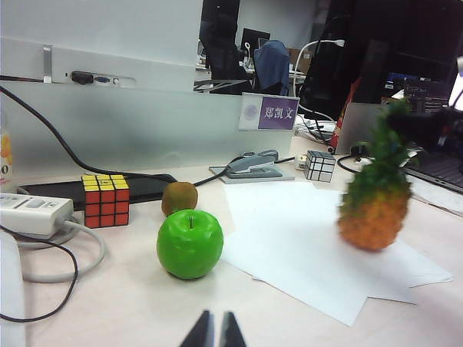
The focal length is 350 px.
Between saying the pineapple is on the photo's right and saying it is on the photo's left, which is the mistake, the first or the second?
the second

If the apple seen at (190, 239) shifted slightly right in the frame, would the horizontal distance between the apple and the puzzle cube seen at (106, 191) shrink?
no

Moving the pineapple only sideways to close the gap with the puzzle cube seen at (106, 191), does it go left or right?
left

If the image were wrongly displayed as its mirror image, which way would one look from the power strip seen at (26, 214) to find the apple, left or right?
left

